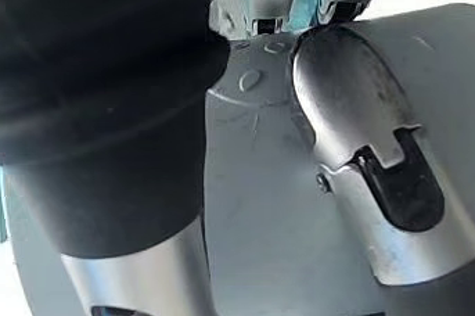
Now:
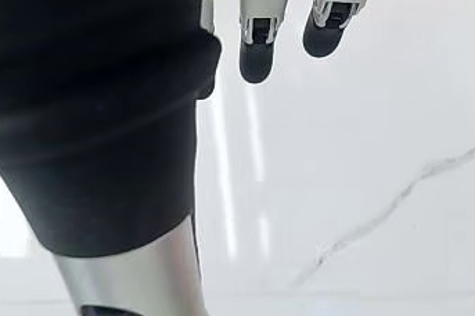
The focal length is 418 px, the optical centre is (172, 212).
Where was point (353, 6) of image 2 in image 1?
on the gripper
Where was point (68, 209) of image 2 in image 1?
on the gripper
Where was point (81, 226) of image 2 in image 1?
on the gripper
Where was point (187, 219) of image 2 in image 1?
on the gripper
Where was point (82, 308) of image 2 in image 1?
on the gripper
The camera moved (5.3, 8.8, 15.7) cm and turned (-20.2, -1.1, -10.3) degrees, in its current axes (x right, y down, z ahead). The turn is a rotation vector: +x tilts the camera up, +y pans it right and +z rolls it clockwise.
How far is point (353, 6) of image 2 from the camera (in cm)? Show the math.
Same point in image 1: it moves with the camera, so can't triangulate
Depth ≈ 14.6 cm
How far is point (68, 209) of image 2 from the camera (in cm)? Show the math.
Same point in image 1: it moves with the camera, so can't triangulate
Depth ≈ 6.1 cm
